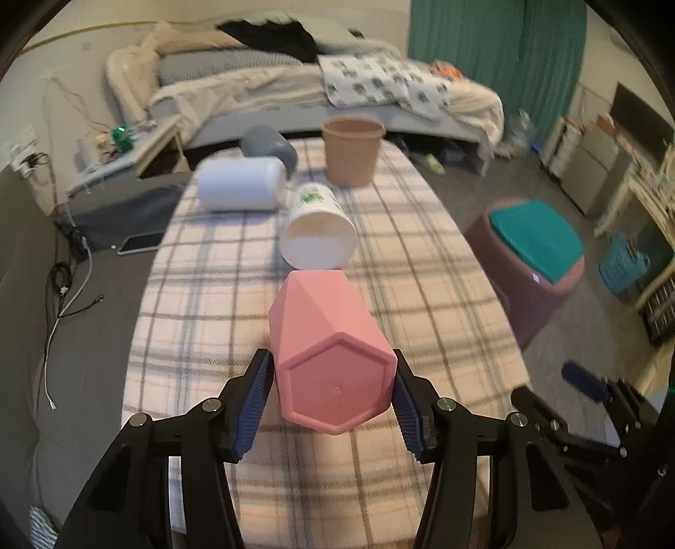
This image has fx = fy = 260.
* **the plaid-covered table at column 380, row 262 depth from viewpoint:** 0.275 metres
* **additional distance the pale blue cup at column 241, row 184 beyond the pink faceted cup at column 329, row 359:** 0.187 metres
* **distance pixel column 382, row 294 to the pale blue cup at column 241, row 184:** 0.205 metres
